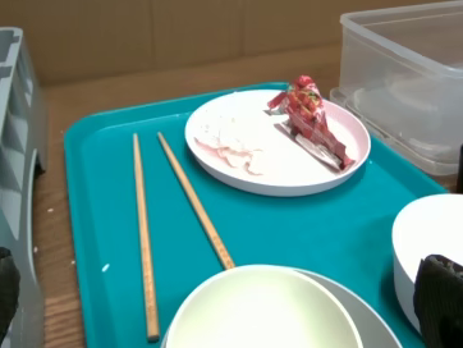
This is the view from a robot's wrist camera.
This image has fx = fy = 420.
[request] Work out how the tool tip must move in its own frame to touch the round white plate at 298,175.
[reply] 2.9 inches to the right, 5.6 inches down, 10.2 inches forward
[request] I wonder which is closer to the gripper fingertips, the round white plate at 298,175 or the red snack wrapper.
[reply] the round white plate
